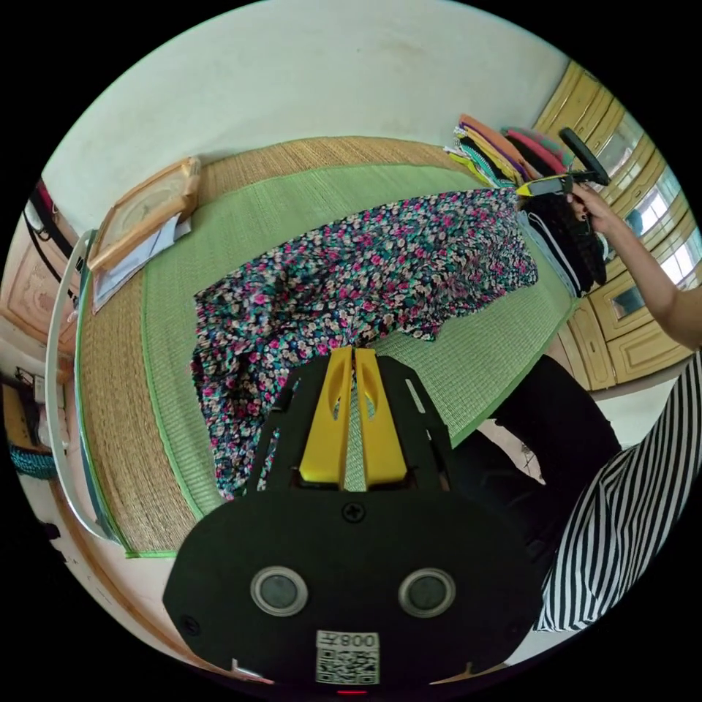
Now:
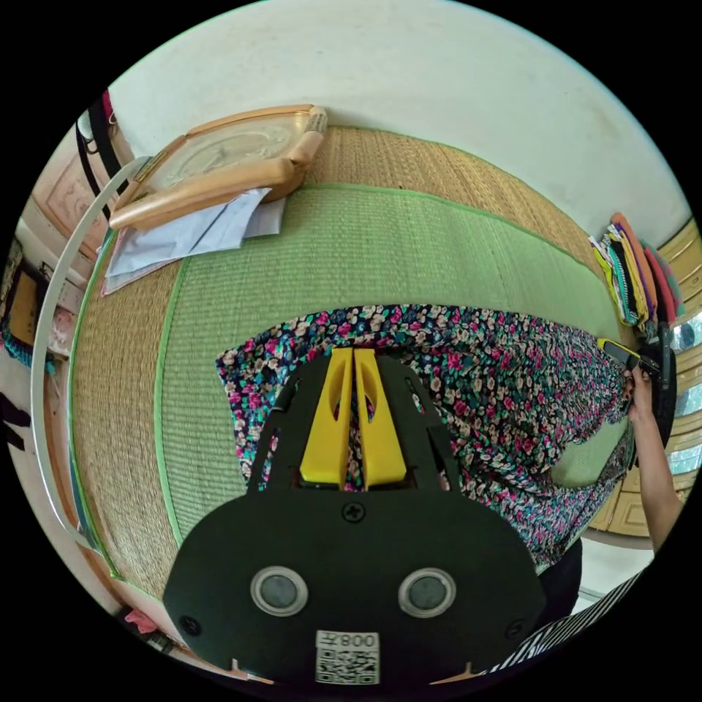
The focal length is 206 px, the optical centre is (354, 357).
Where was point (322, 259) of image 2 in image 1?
[213, 235]
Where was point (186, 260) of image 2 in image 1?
[146, 265]
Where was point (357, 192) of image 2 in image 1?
[228, 197]
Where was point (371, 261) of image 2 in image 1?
[238, 225]
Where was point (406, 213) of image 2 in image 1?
[258, 194]
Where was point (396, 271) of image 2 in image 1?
[252, 223]
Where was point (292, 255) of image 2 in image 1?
[198, 240]
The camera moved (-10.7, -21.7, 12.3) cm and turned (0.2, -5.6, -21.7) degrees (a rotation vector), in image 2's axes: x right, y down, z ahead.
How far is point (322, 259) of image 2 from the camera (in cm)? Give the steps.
In image 1: (213, 235)
Lens distortion: too large to triangulate
Depth ~ 21.5 cm
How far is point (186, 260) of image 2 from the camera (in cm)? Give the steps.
In image 1: (146, 265)
Lens distortion: too large to triangulate
Depth ~ 19.3 cm
